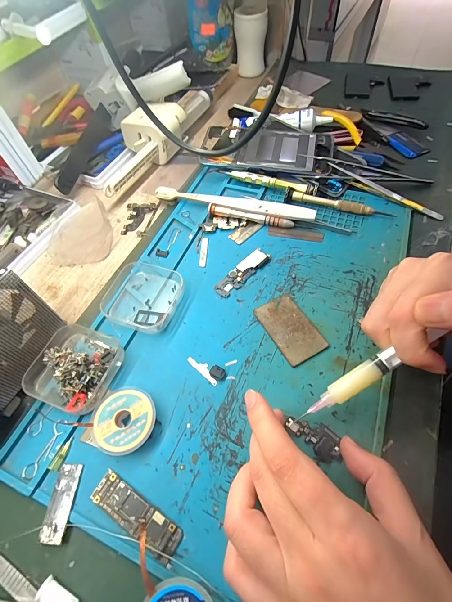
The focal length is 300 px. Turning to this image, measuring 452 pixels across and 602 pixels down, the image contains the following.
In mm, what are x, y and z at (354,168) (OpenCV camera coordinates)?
(147, -151, 337)

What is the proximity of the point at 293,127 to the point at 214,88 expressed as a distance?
16.5 centimetres

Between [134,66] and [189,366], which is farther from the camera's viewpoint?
[134,66]

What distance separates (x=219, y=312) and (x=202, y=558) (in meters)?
0.17

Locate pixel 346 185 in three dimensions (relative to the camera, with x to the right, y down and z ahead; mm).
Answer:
(138, -133, 340)

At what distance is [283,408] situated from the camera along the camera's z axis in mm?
219

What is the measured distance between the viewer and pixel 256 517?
16.0 centimetres

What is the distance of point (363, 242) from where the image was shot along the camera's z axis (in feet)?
0.98

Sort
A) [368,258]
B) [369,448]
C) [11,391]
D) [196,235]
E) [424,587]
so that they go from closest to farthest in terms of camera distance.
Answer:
[424,587] < [369,448] < [11,391] < [368,258] < [196,235]

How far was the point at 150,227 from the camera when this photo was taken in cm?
33.8

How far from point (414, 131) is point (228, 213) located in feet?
0.94

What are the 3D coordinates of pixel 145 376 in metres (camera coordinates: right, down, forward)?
(-0.065, 0.061, 0.240)

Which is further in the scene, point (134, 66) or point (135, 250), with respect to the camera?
point (134, 66)

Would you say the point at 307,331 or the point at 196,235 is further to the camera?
the point at 196,235

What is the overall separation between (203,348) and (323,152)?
27.7cm

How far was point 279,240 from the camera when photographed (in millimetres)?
309

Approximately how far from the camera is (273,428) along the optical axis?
166 mm

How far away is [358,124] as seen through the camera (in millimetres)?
394

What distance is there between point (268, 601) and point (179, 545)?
5.9 cm

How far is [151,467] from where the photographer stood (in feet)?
0.67

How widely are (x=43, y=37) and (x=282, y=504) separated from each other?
1.533 ft

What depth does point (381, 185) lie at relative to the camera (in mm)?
334

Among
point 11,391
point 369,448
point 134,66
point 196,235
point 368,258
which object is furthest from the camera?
point 134,66
